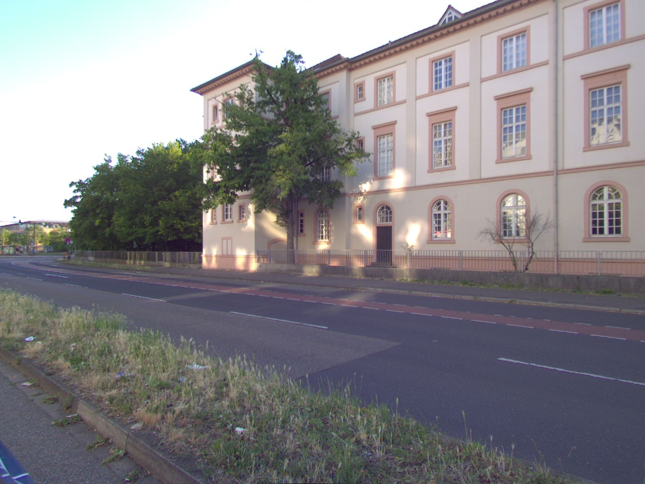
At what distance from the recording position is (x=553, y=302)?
1189 centimetres

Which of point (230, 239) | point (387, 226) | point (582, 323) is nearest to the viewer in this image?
point (582, 323)

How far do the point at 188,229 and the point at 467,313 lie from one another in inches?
1105

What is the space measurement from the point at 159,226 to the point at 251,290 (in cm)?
1914

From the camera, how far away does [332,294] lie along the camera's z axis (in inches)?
582

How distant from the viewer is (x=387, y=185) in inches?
938

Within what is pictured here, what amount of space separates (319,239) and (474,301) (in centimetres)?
1540

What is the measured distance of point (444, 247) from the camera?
2146 centimetres

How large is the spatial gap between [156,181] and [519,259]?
97.4 feet

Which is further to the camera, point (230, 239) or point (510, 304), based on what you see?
point (230, 239)

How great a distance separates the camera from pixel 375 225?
955 inches

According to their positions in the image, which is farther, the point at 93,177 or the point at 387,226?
the point at 93,177

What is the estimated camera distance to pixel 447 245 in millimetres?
21324

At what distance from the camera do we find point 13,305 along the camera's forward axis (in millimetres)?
8066

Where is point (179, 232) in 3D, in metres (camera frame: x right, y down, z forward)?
(-13.18, -0.87, 36.42)

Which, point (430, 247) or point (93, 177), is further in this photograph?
point (93, 177)

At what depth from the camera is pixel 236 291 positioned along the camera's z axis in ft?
49.9

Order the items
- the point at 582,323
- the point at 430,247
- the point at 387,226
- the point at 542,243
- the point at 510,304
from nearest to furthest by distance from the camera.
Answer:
the point at 582,323, the point at 510,304, the point at 542,243, the point at 430,247, the point at 387,226

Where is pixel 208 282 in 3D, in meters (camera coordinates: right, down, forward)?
(-5.88, 2.00, 20.49)

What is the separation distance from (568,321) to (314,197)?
1538 centimetres

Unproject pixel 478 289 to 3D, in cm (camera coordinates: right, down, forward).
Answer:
(575, 170, 1512)

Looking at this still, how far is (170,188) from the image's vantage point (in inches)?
1374

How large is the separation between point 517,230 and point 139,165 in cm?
2970
